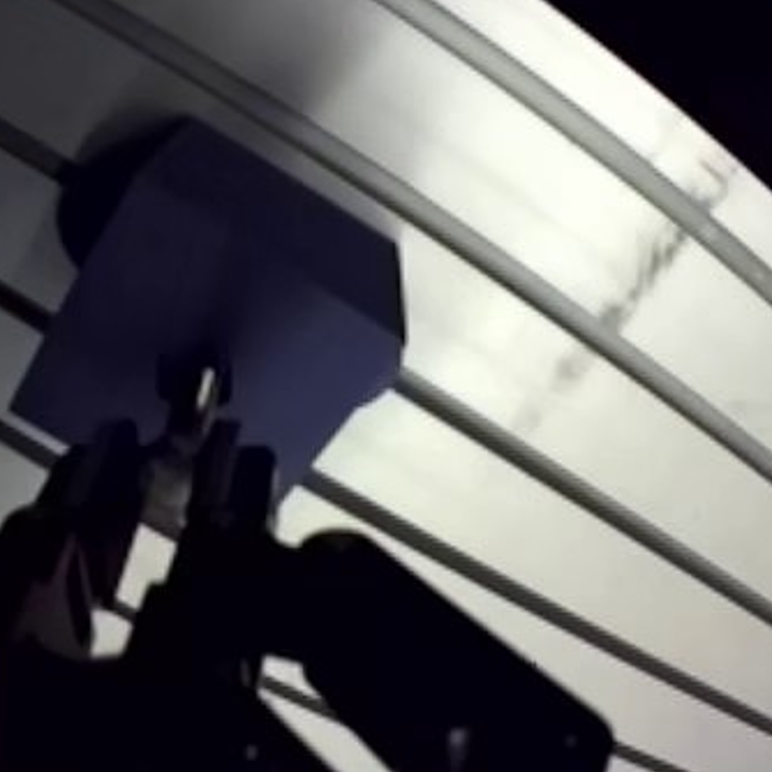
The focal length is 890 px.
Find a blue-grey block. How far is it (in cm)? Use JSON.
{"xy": [229, 264], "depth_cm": 20.2}
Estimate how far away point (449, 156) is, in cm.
25.6
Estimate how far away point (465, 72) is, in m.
0.244
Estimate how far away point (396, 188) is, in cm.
26.8
